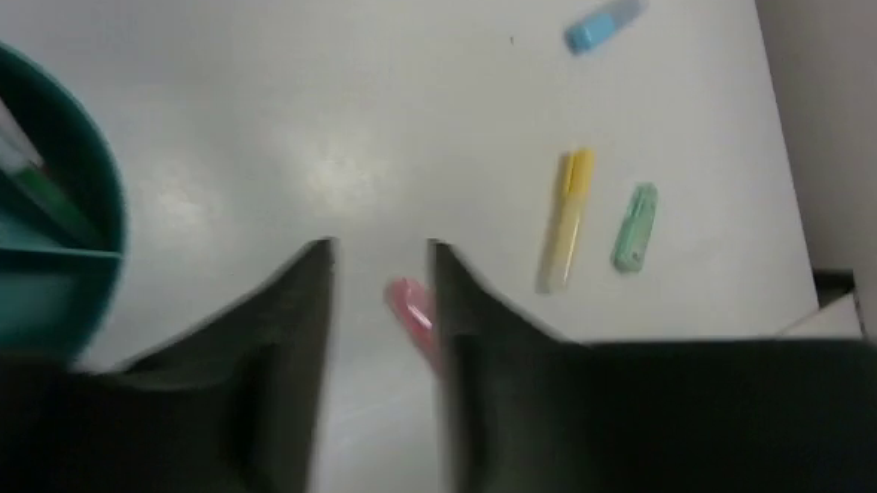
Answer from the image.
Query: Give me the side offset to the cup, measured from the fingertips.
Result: 11.6 centimeters to the left, roughly.
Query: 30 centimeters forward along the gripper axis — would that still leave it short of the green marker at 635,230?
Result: no
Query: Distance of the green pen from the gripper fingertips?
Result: The fingertips are 15.2 centimeters from the green pen.
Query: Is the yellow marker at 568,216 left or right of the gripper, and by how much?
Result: Roughly 13.8 centimeters to the right for the yellow marker at 568,216.
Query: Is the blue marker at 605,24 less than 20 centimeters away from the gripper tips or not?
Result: no
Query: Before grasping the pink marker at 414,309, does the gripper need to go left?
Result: no
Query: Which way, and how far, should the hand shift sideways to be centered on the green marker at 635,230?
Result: 20.9 centimeters to the right to line up with the green marker at 635,230.
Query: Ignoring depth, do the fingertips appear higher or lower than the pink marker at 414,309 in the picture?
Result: The fingertips are higher in the picture.
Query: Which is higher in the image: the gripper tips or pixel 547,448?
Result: The gripper tips are higher in the image.
